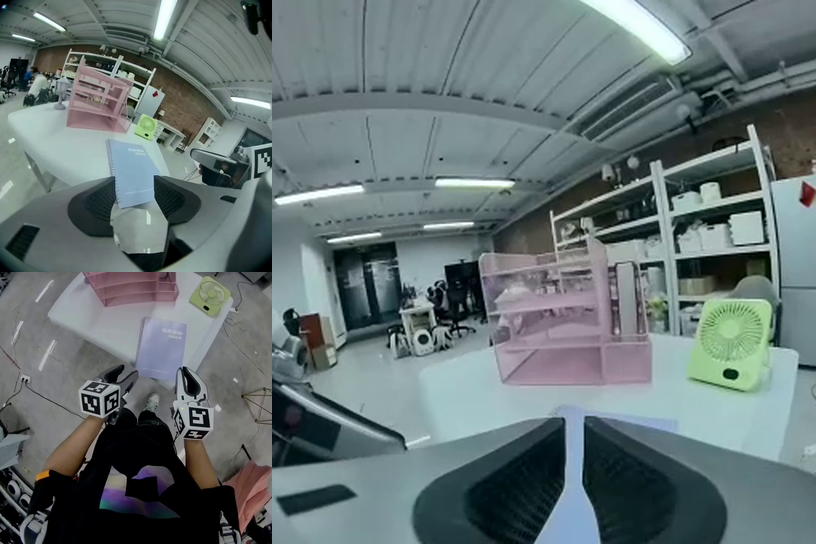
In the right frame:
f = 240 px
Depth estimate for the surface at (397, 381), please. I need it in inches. ~104.7 in
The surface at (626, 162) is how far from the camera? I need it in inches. ~127.1 in
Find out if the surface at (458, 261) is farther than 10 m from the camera no
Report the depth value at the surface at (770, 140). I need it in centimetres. ~163.3 cm
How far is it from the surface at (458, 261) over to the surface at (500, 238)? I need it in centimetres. ~137.7 cm
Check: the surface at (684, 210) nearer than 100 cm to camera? no
